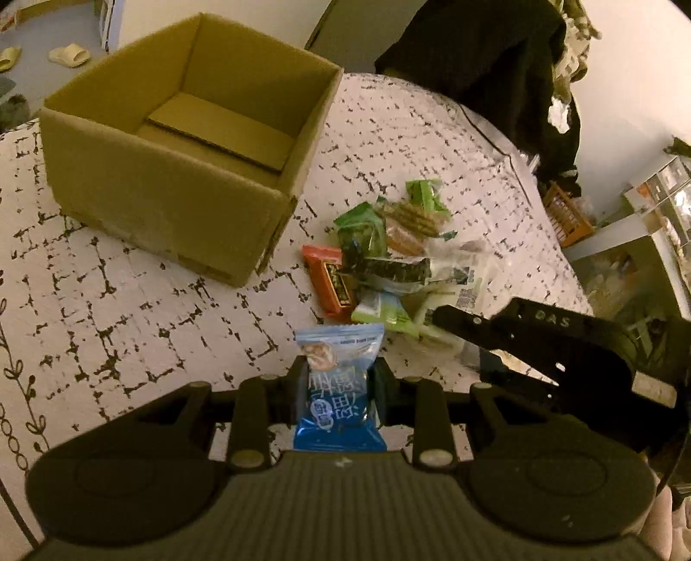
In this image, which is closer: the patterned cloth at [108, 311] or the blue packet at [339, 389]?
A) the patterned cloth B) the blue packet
B

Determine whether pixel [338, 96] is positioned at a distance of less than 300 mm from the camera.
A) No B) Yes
A

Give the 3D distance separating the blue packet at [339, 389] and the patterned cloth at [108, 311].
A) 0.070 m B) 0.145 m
B

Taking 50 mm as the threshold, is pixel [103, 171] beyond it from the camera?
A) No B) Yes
B

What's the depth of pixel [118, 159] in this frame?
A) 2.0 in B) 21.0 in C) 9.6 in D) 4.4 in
D

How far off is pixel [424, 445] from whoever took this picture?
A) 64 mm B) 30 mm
A

